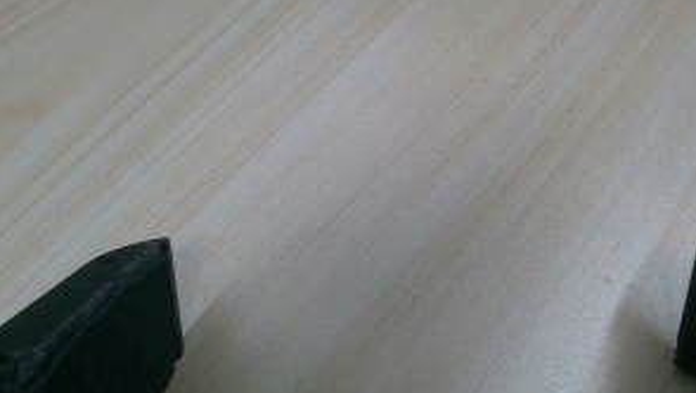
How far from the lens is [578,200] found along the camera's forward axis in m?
0.11

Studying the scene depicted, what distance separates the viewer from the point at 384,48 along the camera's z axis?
5.19 inches

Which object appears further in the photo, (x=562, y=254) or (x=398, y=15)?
(x=398, y=15)

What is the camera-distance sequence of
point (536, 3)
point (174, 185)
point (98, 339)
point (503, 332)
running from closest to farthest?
point (98, 339) → point (503, 332) → point (174, 185) → point (536, 3)

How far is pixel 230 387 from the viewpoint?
9.3 centimetres

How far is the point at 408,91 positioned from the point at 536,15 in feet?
0.14

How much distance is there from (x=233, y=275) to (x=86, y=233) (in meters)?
0.03

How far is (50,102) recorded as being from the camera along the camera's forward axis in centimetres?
12.9

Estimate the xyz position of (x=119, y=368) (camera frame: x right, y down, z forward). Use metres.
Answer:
(-0.030, 0.022, 0.067)

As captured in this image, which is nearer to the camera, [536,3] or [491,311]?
[491,311]

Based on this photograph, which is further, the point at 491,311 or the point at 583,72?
the point at 583,72

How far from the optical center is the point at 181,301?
102 millimetres

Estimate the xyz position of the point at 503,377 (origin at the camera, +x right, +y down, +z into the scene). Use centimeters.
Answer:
(2.8, 3.3, 9.0)

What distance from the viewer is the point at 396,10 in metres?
0.14

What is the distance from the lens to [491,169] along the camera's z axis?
112 millimetres

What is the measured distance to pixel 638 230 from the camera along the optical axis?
0.10 metres

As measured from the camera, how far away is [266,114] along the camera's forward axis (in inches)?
4.86

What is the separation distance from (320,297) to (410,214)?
0.03 meters

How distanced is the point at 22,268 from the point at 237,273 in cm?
4.4

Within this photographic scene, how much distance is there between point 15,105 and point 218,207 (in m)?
0.06

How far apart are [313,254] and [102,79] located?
72 mm

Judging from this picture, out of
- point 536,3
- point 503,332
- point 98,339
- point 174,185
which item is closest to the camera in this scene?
point 98,339

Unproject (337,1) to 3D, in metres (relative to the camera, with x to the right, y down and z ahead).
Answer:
(-0.003, -0.053, 0.141)
